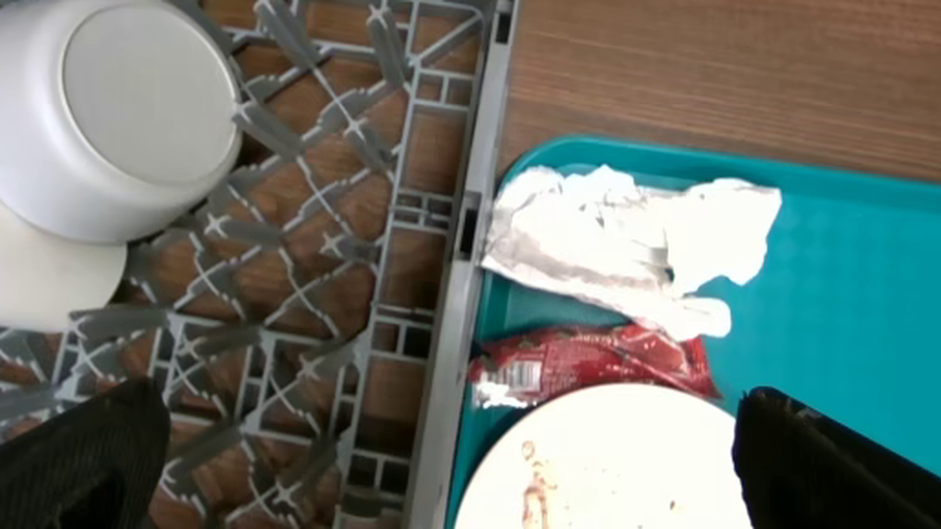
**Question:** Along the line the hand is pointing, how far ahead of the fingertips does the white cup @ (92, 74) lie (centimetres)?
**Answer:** 16.4 cm.

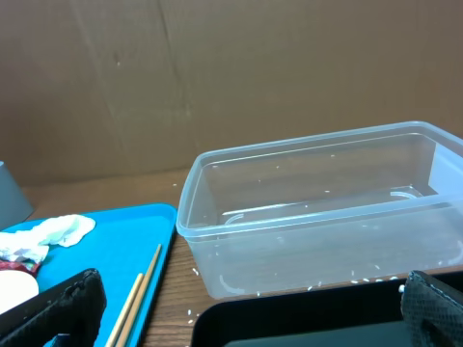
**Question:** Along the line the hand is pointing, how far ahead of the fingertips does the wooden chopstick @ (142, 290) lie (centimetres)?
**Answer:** 18.6 cm.

